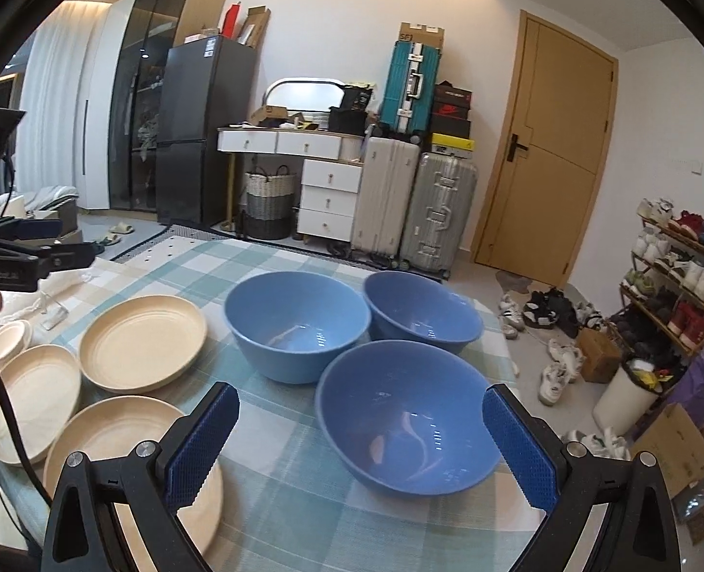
> Next: the spot at pixel (222, 533) or the spot at pixel (510, 324), which is closer to the camera?
the spot at pixel (222, 533)
> Depth of the spot at pixel (485, 89) from the viewer, in metres?
1.94m
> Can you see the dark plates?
no
